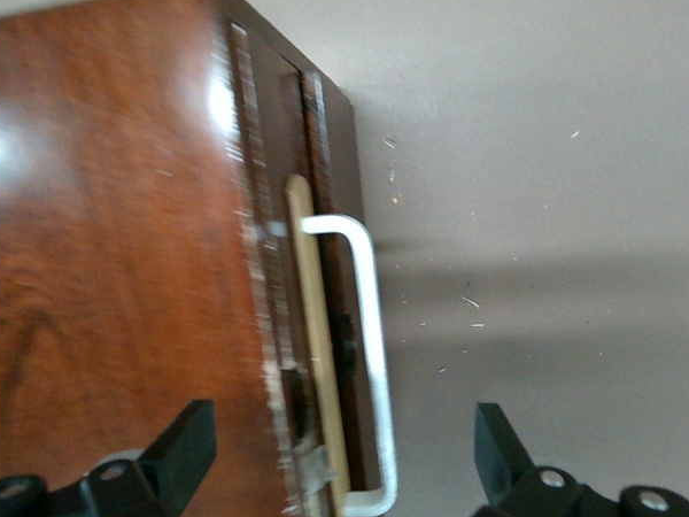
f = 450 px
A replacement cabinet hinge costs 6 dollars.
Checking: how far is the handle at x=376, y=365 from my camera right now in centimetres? 22.1
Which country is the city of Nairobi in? Kenya
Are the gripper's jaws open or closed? The gripper's jaws are open.
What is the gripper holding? Nothing
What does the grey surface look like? It is a plain grey surface with small pale specks and bits of debris scattered on it.
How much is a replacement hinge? 6 dollars
